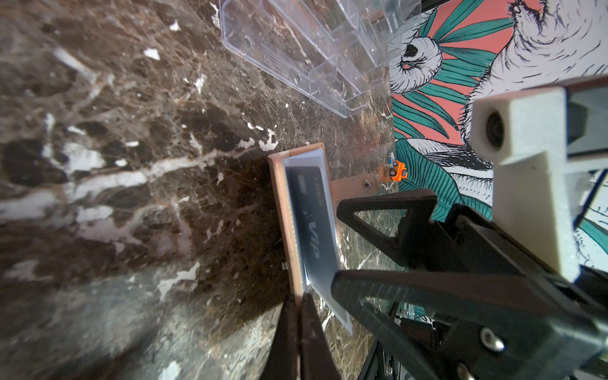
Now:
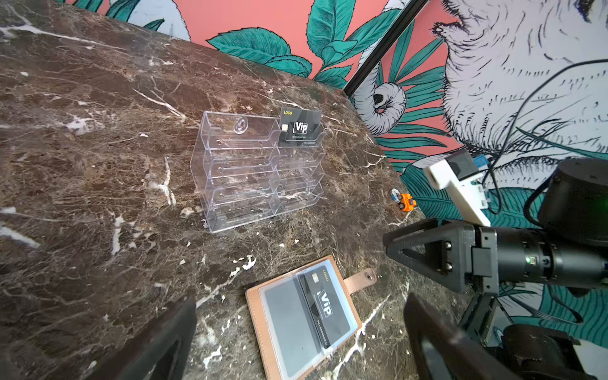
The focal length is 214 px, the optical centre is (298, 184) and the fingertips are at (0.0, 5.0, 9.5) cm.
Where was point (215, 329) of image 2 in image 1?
[195, 228]
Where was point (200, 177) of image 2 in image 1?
out of view
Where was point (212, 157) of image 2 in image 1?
out of view
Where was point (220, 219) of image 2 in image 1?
[243, 33]
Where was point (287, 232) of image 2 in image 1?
[316, 131]
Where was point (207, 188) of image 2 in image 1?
out of view
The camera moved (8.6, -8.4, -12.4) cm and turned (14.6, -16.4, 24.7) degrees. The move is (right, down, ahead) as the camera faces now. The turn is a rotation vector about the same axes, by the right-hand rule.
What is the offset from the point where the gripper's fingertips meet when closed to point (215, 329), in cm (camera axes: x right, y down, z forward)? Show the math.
Same point in image 1: (195, 228)
Lens distortion: small
With the camera's turn undone = (195, 228) rotated by (-14.6, 16.4, -24.7) degrees = (294, 311)
Shift in x = 294 - 215 = 79 px
Pixels from centre = 294 - 298 = -4 px
Depth = (focal length × move right - pixels from centre × move ahead) / shift = (214 × 8.6 - (-4) × (-12.4)) / 79 = (1840.4 - 49.6) / 79 = 1790.8 / 79 = 22.7 cm
Right of the camera ≈ -8.9 cm
Down from the camera ≈ 14.5 cm
From the fingertips = (right, down, depth) - fingertips = (-8.9, 14.5, 22.7) - (0.0, 5.0, 9.5) = (-8.9, 9.5, 13.2) cm
Would closing now pinch that exact spot? no
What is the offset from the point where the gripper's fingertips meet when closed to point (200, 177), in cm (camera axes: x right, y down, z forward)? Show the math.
Same point in image 1: out of view, so can't triangulate
Depth ≈ 28.5 cm
Right of the camera = (x - centre x) × depth / focal length = (200 - 298) × 28.5 / 214 = -13.1 cm
Down from the camera = (y - centre y) × depth / focal length = (177 - 184) × 28.5 / 214 = -0.9 cm
From the fingertips = (right, down, depth) - fingertips = (-13.1, -0.9, 28.5) - (0.0, 5.0, 9.5) = (-13.1, -5.9, 19.0) cm
Would closing now pinch that exact spot? no
